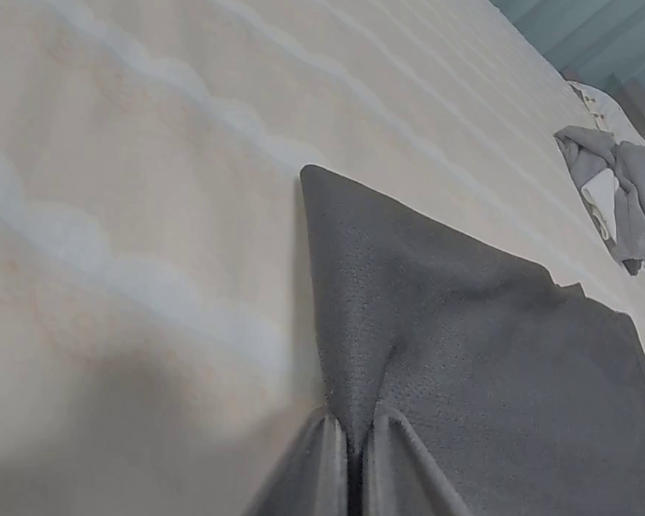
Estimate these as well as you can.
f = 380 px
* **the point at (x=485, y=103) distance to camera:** 335mm
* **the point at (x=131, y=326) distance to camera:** 92mm
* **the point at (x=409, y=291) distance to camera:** 136mm
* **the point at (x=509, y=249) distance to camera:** 227mm
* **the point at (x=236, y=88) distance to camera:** 147mm
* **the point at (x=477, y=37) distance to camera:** 486mm
